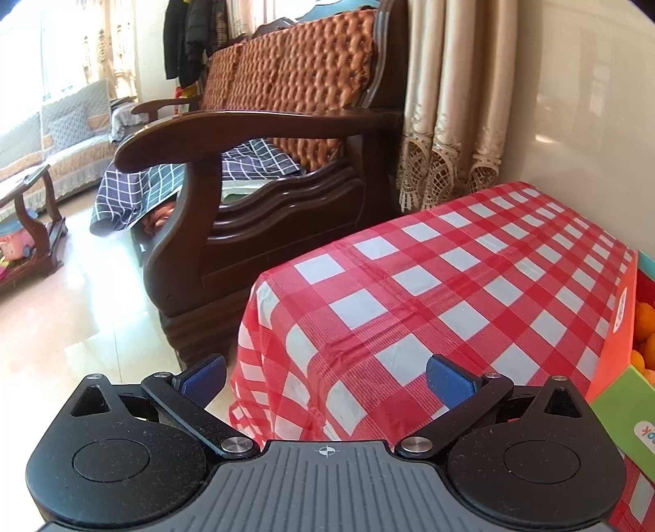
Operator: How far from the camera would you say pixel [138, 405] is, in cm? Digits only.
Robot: 7.8
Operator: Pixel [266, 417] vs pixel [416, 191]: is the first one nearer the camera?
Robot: yes
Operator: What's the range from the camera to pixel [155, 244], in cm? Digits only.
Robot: 50.0
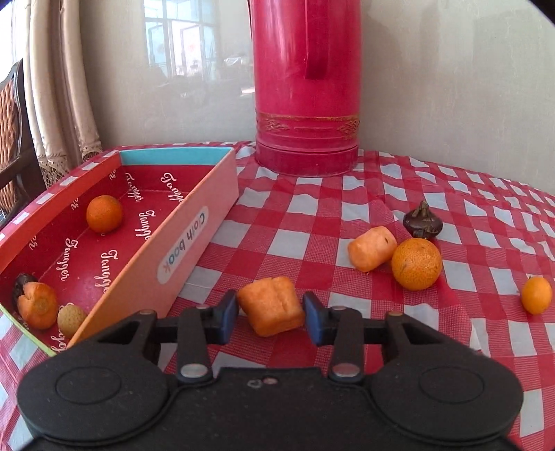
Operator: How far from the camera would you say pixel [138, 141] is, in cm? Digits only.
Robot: 52.8
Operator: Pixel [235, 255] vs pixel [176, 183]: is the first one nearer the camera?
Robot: yes
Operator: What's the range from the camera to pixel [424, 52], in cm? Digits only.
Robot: 28.2
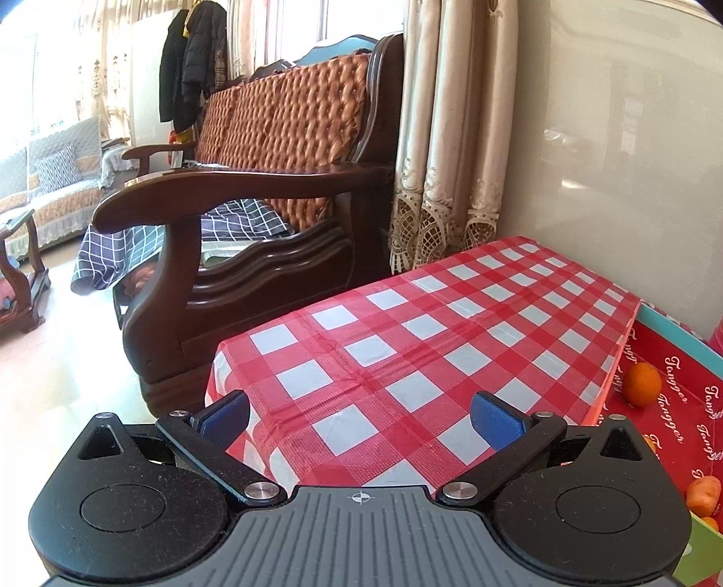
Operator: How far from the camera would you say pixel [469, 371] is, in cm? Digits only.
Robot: 26.5
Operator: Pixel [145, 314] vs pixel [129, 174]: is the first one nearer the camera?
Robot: yes
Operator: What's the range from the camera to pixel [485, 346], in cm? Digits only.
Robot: 29.2
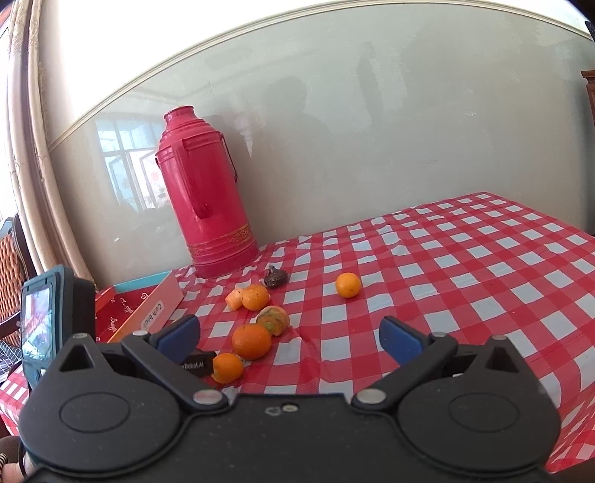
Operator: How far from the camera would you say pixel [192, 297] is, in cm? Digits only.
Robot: 48.4
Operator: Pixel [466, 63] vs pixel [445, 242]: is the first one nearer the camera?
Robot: no
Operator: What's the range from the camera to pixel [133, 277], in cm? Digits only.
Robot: 75.7
